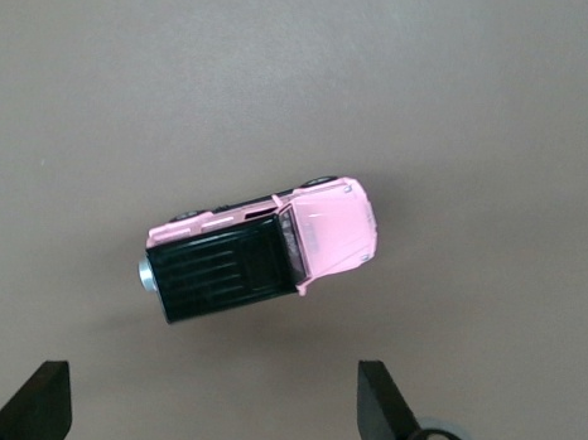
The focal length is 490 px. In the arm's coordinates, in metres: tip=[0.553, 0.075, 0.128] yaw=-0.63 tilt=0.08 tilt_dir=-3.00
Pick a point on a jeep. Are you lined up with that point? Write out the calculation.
Jeep: pixel (264, 248)
Where the gripper would land: (235, 282)
Offset right in the picture ≈ 0.015 m
Offset up in the picture ≈ 0.017 m
Picture right, in the arm's axes = (cos(yaw), sin(yaw)) = (cos(-0.63), sin(-0.63)) = (0.808, -0.589)
Picture up, in the arm's axes = (-sin(yaw), cos(yaw)) = (0.589, 0.808)
Move = offset right × picture right + offset up × picture up = 0.015 × (0.808, -0.589) + 0.017 × (0.589, 0.808) = (0.022, 0.005) m
Goal = tip + move = (0.553, 0.075) + (0.022, 0.005) = (0.575, 0.080) m
Length of the move = √(0.022² + 0.005²) = 0.023 m
Lined up (within 0.02 m)? 0.023 ≥ 0.02, so no
